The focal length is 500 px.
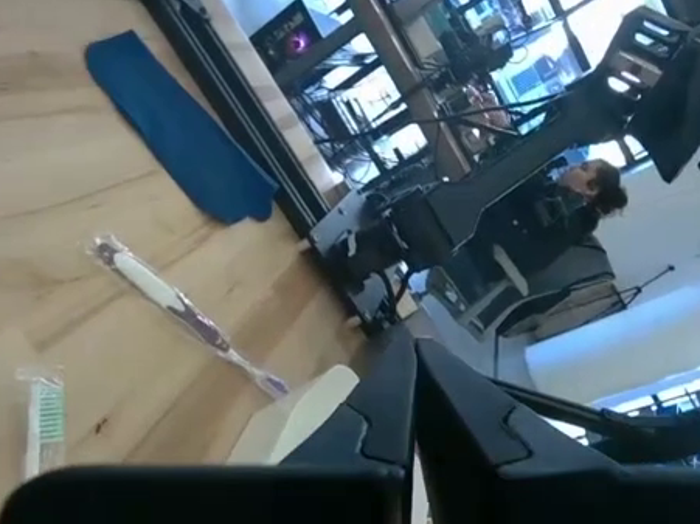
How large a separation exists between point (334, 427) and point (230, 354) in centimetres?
35.2

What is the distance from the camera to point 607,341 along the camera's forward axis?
172.50 inches

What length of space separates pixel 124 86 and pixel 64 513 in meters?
0.47

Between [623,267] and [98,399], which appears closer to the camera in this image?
[98,399]

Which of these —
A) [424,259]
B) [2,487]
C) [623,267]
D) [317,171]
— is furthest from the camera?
[623,267]

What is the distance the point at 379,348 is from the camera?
58.7cm

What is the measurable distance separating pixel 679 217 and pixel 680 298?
698 mm

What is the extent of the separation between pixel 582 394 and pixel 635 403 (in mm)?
446

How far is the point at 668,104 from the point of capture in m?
0.27

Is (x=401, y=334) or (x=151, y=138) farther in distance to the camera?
(x=401, y=334)

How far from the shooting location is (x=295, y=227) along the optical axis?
57.6cm

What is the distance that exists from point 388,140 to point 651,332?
10.061ft

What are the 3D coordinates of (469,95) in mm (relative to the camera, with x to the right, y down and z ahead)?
(449, -624, 1863)

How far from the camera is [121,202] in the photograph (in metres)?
0.38

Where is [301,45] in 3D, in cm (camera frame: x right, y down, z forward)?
(-21.3, -97.1, 226.8)

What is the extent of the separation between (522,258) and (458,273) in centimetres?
29.0

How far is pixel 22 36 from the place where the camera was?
37.4cm

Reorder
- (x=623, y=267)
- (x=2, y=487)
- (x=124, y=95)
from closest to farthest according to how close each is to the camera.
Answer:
1. (x=2, y=487)
2. (x=124, y=95)
3. (x=623, y=267)

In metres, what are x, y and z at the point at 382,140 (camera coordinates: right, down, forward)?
(0.185, -0.680, 2.811)

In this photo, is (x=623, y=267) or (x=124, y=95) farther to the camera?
(x=623, y=267)

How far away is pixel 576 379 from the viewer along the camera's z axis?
4.43m

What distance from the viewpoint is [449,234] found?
1.738ft

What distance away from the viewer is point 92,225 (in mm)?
351
